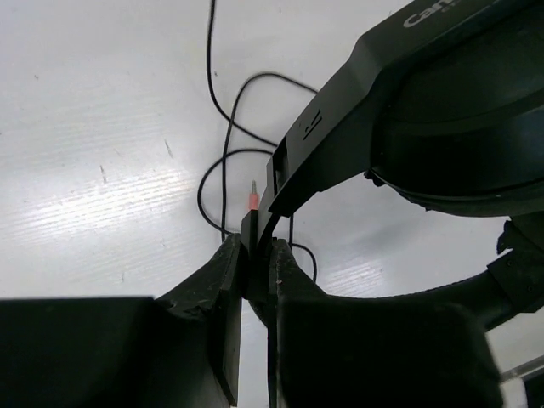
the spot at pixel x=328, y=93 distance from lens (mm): 107
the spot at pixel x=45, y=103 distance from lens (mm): 295
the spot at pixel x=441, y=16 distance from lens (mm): 79
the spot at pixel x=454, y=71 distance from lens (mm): 78
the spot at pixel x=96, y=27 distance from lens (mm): 297
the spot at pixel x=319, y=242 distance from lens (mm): 359
